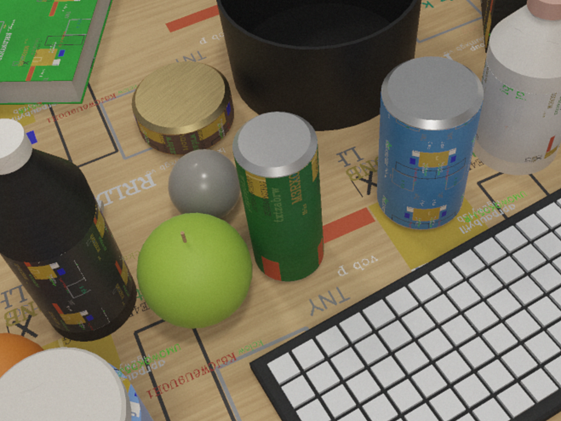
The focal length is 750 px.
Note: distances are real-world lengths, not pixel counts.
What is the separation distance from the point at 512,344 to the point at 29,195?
31.9cm

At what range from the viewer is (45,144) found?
65.6 centimetres

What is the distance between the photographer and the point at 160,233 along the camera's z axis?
1.656ft

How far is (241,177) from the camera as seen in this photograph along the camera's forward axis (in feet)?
1.54

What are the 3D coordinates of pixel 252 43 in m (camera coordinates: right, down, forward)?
(-0.022, -0.129, 0.580)

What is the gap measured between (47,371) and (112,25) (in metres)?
0.45

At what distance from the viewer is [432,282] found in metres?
0.53

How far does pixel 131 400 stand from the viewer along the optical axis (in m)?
0.39

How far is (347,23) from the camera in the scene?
709mm

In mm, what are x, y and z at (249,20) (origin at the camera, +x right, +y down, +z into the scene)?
(-29, -179, 702)

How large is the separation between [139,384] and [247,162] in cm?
18.1

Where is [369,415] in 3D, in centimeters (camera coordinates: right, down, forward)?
(5.7, 13.0, 47.5)

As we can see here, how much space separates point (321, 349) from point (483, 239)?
146mm

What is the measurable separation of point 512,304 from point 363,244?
117mm

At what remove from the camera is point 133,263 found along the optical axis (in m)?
0.57

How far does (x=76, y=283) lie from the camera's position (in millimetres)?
478

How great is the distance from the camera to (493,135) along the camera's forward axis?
0.57 meters
